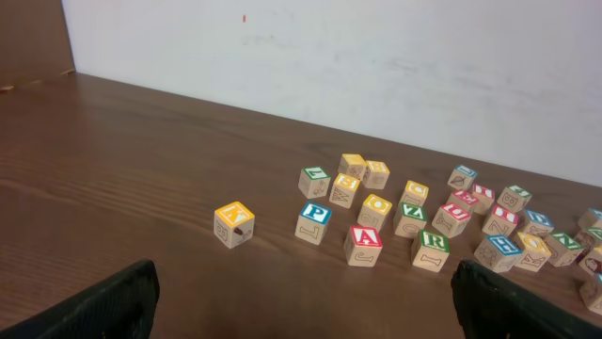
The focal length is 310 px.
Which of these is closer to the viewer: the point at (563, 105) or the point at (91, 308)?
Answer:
point at (91, 308)
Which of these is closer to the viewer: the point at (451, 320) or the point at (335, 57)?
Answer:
point at (451, 320)
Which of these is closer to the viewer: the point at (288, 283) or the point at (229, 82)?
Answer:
point at (288, 283)
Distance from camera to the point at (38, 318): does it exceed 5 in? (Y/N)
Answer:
N.
